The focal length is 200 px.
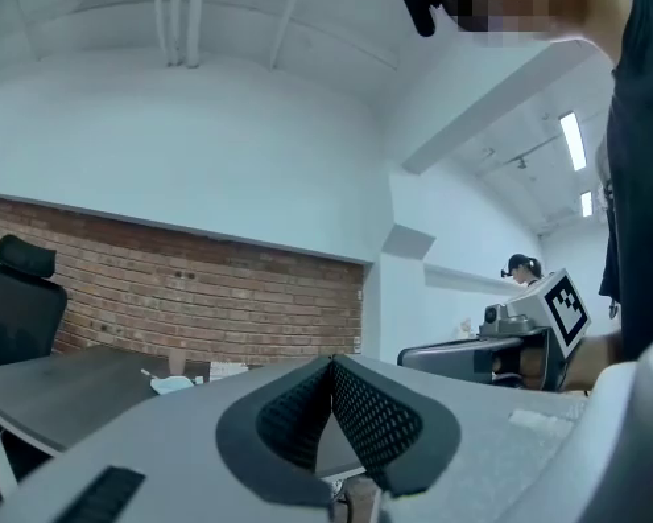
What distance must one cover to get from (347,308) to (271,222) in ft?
2.381

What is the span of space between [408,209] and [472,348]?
124.1cm

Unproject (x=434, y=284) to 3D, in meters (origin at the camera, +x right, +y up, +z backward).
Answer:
(0.974, -0.214, -1.665)

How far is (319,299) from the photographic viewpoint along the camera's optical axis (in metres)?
1.241

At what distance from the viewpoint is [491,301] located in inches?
81.30

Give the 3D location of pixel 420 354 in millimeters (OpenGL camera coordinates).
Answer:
(77, -78, -148)

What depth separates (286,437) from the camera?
6.7 centimetres

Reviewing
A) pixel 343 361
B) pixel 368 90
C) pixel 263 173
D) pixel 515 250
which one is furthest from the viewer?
pixel 515 250

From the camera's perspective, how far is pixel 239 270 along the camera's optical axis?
108.6cm

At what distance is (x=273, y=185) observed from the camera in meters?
1.125

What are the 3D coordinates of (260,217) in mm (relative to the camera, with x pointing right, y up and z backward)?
(-363, 242, -1056)

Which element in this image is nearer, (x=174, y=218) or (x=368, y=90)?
(x=174, y=218)

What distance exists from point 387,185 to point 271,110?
3.370ft

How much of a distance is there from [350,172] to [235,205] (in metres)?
0.843

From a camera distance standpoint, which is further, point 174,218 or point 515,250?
point 515,250

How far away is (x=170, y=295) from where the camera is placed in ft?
2.981

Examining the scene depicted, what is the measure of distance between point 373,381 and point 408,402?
0.072ft

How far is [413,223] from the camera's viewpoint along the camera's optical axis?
121.3 centimetres

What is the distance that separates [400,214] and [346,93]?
1.514 meters

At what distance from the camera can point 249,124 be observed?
1150 mm

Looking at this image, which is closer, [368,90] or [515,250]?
[368,90]

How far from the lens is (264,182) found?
3.626ft

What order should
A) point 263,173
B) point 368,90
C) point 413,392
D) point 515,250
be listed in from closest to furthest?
point 413,392, point 263,173, point 368,90, point 515,250
